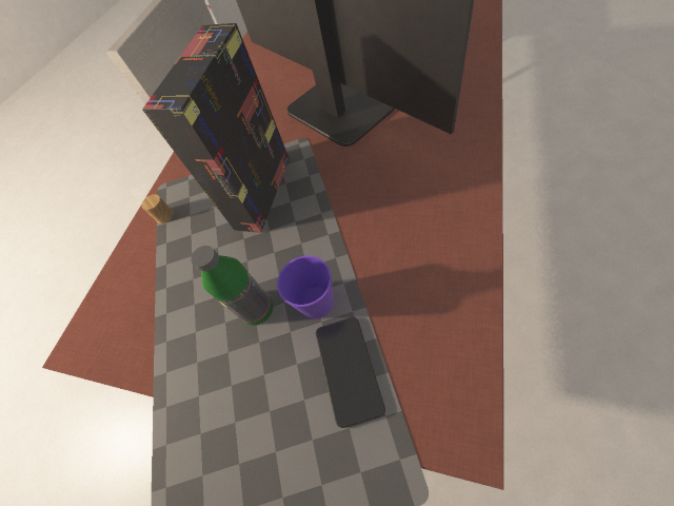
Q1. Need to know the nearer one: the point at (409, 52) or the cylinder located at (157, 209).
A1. point at (409, 52)

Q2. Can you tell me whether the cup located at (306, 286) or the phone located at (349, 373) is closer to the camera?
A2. phone

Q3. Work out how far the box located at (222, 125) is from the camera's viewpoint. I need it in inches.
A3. 19.7

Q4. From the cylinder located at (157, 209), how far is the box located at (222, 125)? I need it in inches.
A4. 10.8

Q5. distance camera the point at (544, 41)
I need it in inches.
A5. 75.1

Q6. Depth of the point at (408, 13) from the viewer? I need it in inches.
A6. 19.3

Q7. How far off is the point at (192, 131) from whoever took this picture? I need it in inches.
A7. 17.6

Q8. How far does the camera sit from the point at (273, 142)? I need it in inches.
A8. 26.0

